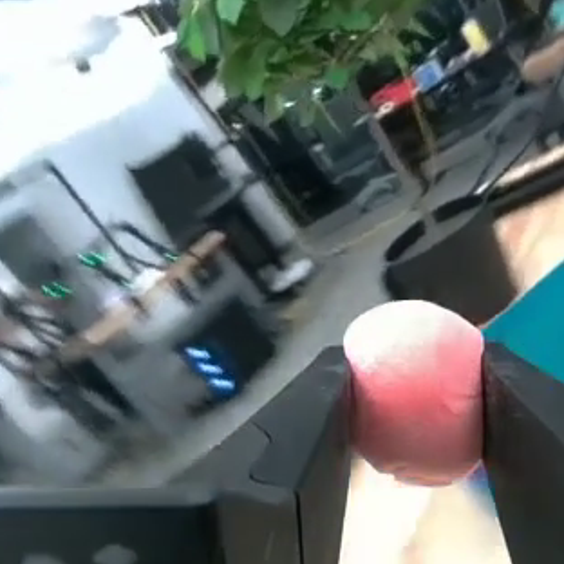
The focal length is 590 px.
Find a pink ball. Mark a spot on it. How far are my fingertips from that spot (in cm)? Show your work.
Where the fingertips would meet: at (410, 372), depth ≈ 11.0 cm
Pink ball: at (413, 346), depth ≈ 9.8 cm
Ahead = object depth - fingertip depth = 9.8 - 11.0 = -1.2 cm
Right of the fingertips ≈ -0.1 cm
Down from the fingertips ≈ -0.6 cm
Total distance = sqrt(ahead^2 + right^2 + down^2) = sqrt((-1.2)^2 + (-0.1)^2 + (-0.6)^2) = 1.3 cm
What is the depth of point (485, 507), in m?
0.365
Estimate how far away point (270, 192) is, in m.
4.889
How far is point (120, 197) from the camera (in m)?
4.147
